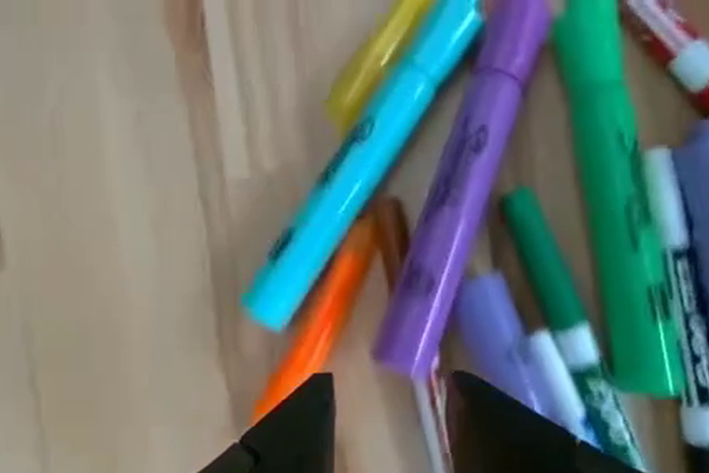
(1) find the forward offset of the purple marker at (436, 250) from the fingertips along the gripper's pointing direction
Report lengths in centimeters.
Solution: 5.6
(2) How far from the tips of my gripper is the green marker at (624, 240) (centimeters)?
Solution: 9.2
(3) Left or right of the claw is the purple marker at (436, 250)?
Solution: right
